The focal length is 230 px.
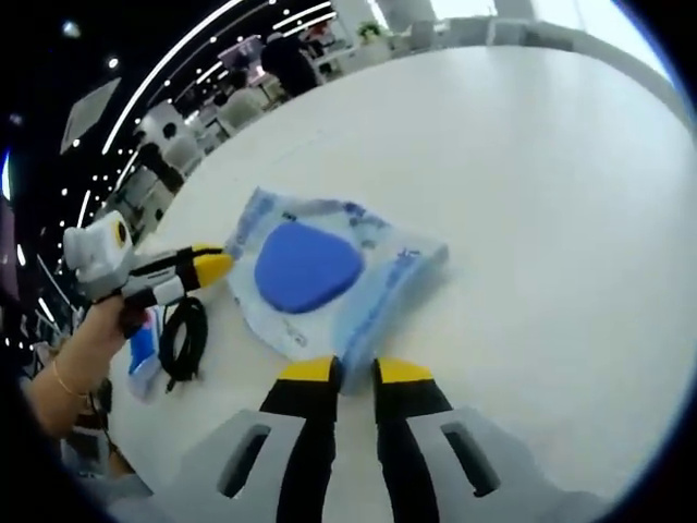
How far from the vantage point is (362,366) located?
0.115 metres

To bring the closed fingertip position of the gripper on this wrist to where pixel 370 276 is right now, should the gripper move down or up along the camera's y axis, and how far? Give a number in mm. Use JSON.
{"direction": "up", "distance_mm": 43}

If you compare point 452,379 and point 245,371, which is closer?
point 452,379

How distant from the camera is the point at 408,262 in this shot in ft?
0.432

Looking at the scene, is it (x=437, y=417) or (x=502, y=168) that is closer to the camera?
(x=437, y=417)

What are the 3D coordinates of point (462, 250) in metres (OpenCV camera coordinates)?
(0.072, -0.005, 0.141)

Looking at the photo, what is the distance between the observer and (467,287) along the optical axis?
0.126 m

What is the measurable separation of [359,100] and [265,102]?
200.6cm

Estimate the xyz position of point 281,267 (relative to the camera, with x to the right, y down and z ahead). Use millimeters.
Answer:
(-59, 9, 184)

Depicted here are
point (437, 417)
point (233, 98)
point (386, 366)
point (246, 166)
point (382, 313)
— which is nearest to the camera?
point (437, 417)

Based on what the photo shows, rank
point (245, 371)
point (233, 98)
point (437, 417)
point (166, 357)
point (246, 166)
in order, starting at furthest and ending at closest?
point (233, 98) > point (246, 166) > point (166, 357) > point (245, 371) > point (437, 417)

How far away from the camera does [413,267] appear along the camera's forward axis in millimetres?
127

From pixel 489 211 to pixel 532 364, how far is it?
4.31 inches

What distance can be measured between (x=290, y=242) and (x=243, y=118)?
240.7cm

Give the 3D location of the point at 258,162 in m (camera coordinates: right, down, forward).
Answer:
(-0.186, -0.185, 0.401)

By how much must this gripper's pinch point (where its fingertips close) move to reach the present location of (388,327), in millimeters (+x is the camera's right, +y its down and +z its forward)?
(10, -13, 5)

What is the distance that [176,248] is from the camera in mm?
363

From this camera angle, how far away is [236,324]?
0.184 meters

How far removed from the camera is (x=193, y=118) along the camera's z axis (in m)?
2.315

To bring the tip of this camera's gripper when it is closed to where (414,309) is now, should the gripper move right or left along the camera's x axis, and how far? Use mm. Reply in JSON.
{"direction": "right", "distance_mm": 25}

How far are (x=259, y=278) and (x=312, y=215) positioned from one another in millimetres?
75

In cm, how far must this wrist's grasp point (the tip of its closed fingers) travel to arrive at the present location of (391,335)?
1.5

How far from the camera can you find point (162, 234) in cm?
49.8

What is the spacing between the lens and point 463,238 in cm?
14.5

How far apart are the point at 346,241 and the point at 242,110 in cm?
241.7

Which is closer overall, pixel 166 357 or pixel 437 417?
pixel 437 417

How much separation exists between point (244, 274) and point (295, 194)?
0.112 metres
